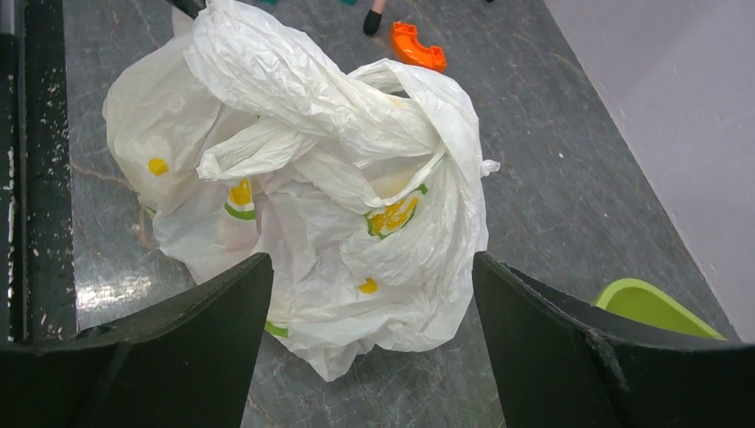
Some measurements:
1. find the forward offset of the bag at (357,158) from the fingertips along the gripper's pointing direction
5.7 centimeters.
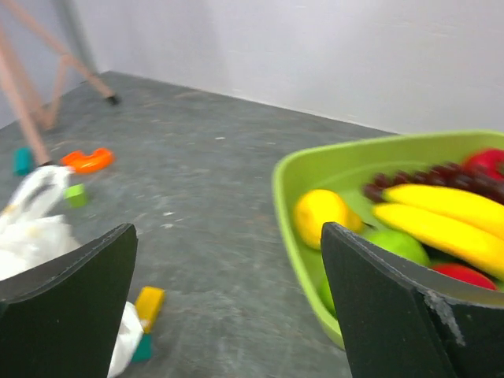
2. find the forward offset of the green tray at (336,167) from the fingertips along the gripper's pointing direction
24.8 centimeters.
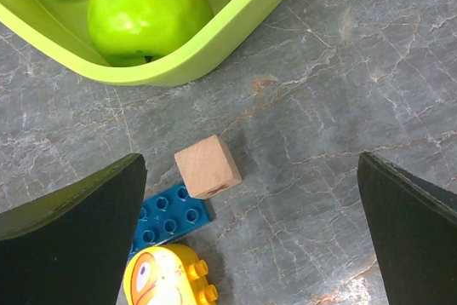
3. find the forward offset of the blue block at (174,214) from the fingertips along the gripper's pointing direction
2.3 centimeters.
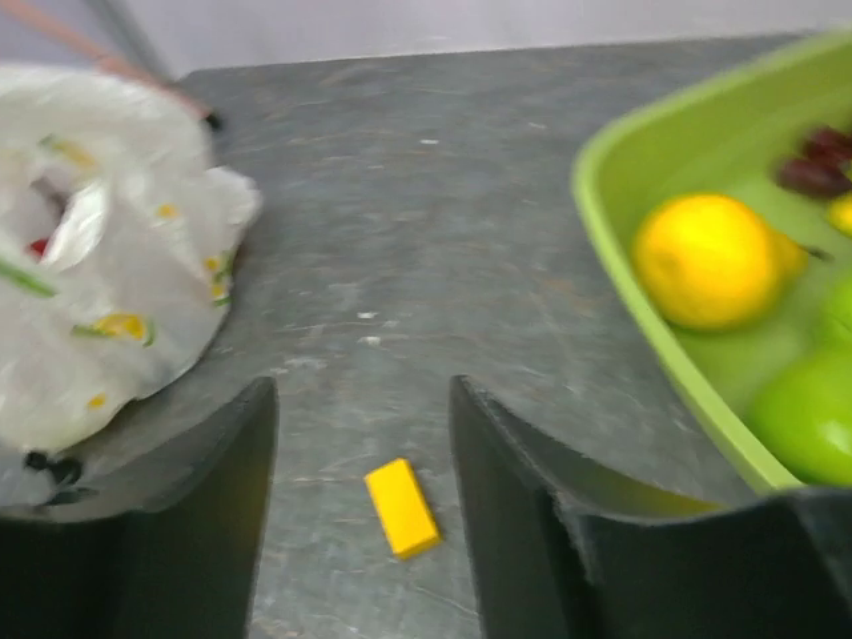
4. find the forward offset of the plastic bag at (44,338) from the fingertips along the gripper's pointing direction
13.7 centimeters.
